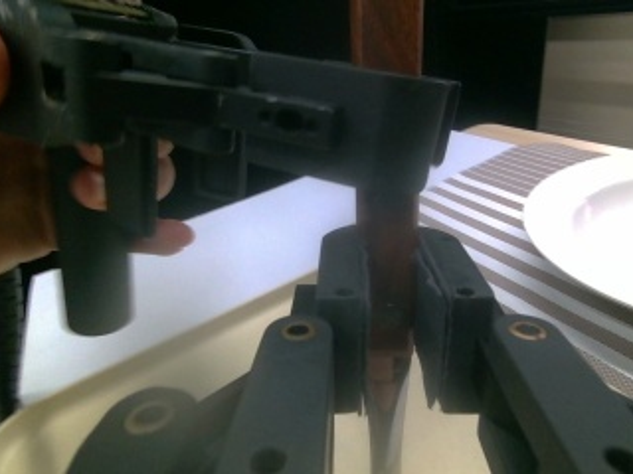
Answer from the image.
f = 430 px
Say the depth of the point at (109, 297). (Unit: centimeters)

19cm

Say the depth of the handle near (388, 245). (Unit: centimeters)

9cm

Say the depth of the point at (414, 447). (Unit: centimeters)

19cm

Say the depth of the point at (525, 58). (Unit: centimeters)

114cm

Say the depth of the point at (62, 354). (Unit: centimeters)

31cm

Say the depth of the point at (501, 147). (Unit: centimeters)

47cm

What distance separates the point at (529, 164) from the camera, in centimeters?

41cm

